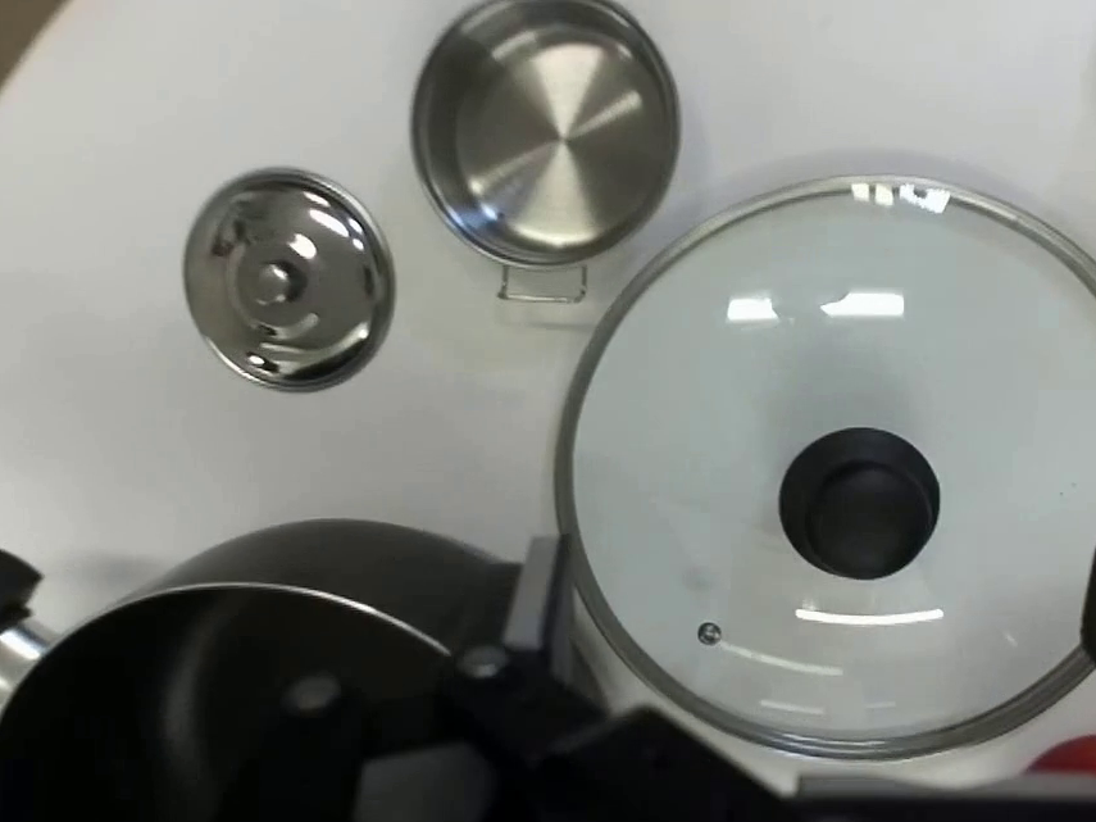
the round black knob at (862, 482) width across: 0.067 m
less depth (the pot at (298, 587) vs the large lid at (873, 425)): The pot
lens-to-round black knob at (862, 482) distance: 0.366 m
